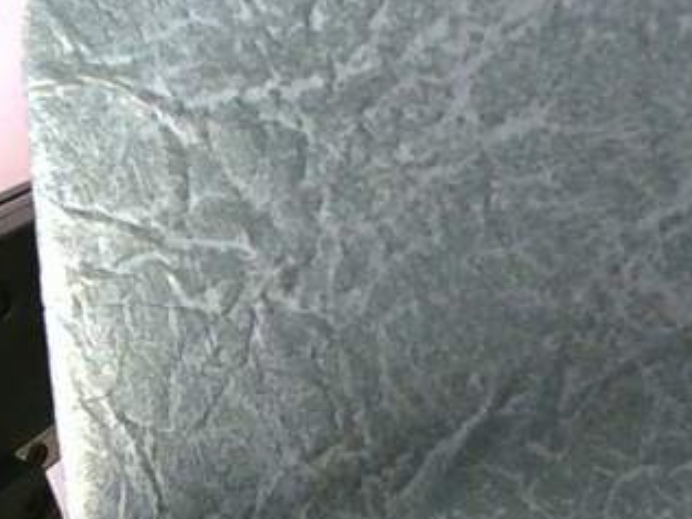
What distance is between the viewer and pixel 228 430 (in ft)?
0.235

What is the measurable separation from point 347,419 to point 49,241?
28 millimetres

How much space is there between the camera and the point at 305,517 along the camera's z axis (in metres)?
0.073

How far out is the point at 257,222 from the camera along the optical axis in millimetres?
67

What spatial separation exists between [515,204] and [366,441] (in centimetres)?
2.3

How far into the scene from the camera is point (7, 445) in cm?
18.0

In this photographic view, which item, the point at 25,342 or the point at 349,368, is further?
the point at 25,342

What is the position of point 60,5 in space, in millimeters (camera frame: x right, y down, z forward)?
(-21, -18, 64)

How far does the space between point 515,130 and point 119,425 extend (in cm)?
4.1

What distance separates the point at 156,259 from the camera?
6.9 cm

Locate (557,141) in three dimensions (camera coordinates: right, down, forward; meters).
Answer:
(0.015, -0.009, 0.062)

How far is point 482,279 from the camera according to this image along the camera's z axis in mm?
65

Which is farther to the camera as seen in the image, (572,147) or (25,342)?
(25,342)

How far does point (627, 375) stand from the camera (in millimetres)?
66

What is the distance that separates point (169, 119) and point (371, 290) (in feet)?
0.065

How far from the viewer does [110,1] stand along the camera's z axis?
0.064 meters

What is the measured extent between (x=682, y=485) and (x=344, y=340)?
0.030 metres

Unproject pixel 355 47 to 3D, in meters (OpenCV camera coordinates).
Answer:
(0.001, -0.015, 0.062)

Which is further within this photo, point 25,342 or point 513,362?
point 25,342

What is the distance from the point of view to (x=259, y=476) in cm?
7.3
